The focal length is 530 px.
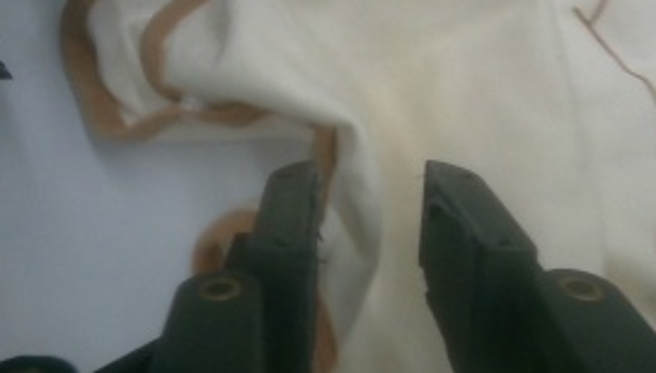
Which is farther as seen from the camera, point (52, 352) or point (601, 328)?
point (52, 352)

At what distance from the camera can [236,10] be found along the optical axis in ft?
0.395

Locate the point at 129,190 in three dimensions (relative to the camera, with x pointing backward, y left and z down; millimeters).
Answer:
(-151, 57, 1)

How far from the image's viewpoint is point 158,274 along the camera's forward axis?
0.144 m

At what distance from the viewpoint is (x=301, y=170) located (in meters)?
0.099

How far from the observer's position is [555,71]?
119 millimetres

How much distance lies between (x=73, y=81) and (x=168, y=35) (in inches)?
1.40

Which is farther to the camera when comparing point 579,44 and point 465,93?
point 579,44

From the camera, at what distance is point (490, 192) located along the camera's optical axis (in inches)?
3.47

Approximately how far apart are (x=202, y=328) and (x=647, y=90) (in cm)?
16.6

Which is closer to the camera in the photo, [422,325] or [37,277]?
[422,325]

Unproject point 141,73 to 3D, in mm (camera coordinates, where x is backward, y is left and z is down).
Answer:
(-154, 55, -33)

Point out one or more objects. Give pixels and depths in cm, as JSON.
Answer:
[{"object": "cream cloth", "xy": [441, 35], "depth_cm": 13.3}]

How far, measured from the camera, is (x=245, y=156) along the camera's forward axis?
153 mm

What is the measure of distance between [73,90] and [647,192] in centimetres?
17.6

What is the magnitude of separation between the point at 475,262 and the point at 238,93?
0.067 metres

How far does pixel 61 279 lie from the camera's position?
14.2 cm

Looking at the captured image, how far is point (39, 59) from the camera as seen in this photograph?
6.36 inches
